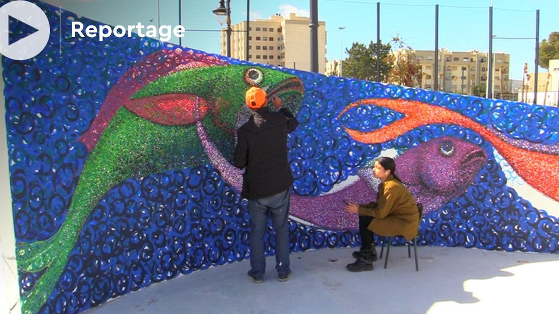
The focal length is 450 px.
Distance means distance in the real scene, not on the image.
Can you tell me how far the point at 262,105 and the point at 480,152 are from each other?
2466mm

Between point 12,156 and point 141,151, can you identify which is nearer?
point 12,156

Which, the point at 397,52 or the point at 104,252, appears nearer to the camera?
the point at 104,252

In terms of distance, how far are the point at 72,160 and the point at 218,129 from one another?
1382mm

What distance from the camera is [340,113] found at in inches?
185

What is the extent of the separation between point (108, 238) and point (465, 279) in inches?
121

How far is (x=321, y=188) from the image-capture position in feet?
15.5

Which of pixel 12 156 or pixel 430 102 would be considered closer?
pixel 12 156

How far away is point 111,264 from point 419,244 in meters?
3.21

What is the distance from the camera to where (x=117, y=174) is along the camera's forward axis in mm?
3439

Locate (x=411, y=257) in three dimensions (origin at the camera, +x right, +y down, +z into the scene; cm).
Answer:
(134, 103, 461)

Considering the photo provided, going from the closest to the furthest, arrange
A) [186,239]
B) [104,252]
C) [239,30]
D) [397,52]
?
1. [104,252]
2. [186,239]
3. [239,30]
4. [397,52]

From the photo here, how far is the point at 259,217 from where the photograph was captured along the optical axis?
155 inches

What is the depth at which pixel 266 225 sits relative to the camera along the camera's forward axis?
411cm

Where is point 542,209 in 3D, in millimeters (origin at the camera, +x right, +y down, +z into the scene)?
(2739, 551, 4722)

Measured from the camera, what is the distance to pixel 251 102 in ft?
12.5

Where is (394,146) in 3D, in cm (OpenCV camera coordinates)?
(122, -11, 481)

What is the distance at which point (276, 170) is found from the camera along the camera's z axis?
12.7 feet

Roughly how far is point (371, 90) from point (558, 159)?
81.6 inches

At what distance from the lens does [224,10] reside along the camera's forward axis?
12253 millimetres

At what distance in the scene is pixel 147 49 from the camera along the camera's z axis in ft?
11.8

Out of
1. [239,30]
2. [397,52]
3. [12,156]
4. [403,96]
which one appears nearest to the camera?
[12,156]

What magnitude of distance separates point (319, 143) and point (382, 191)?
883mm
